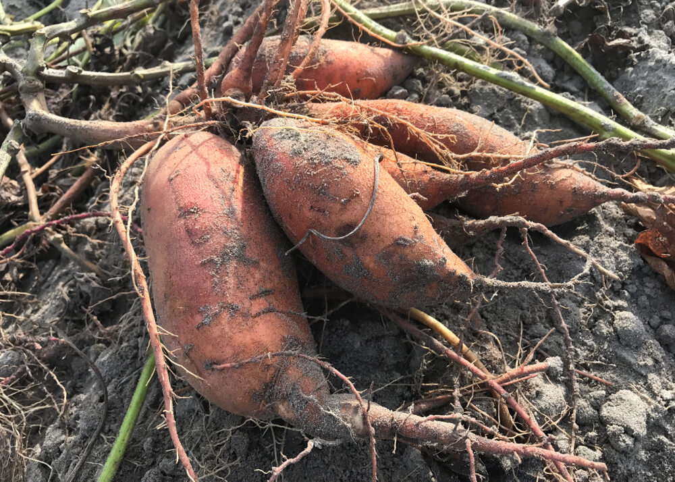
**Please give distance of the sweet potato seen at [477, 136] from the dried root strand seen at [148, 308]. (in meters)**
approx 0.201 m

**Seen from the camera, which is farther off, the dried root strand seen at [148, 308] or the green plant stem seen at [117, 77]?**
Farther: the green plant stem

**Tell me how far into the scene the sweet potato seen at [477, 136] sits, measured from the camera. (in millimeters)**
The sweet potato seen at [477, 136] sits about 370 mm away.

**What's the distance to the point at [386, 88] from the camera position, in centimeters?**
Approximately 42.0 cm.

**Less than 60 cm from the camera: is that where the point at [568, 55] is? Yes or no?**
yes

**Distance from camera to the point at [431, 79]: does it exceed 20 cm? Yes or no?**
yes

